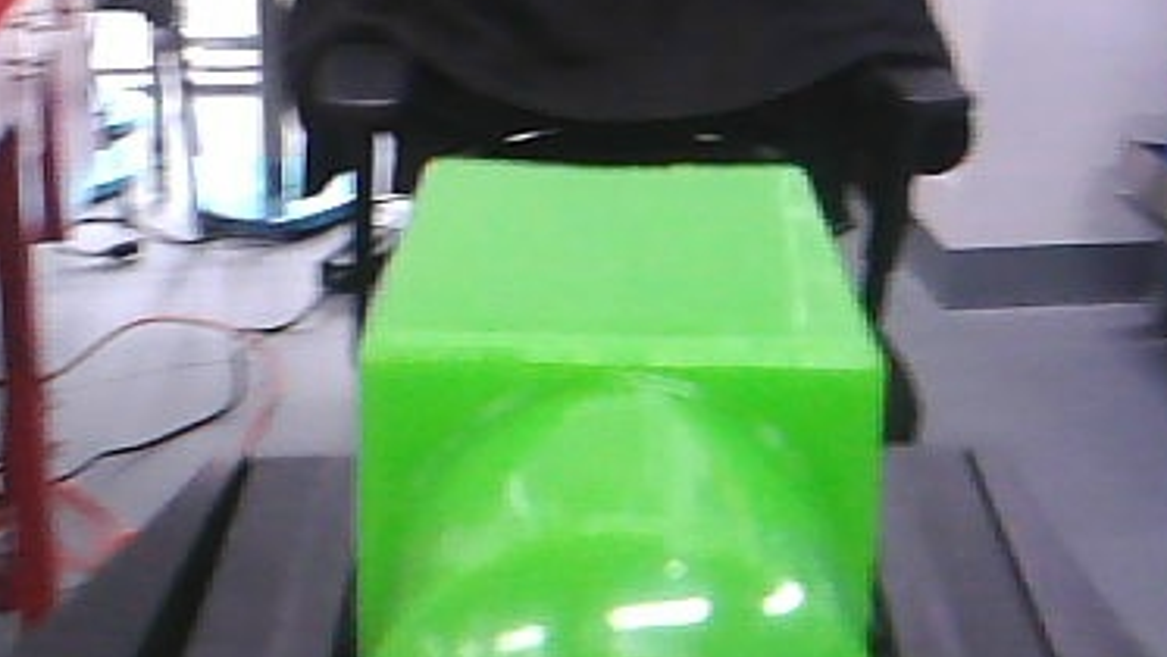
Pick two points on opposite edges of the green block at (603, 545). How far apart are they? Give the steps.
Physical span: about 3.1 cm
Opposite edges: (355, 545), (877, 545)
Apparent span = 877 - 355 = 522 px
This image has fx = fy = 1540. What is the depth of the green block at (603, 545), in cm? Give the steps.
Depth = focal length * physical span / apparent span = 1540 * 3.1 / 522 = 9.1 cm
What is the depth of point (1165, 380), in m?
2.293
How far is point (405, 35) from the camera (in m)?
1.579
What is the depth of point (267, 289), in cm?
247.6
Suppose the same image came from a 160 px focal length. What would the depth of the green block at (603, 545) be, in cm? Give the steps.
Depth = focal length * physical span / apparent span = 160 * 3.1 / 522 = 1.0 cm
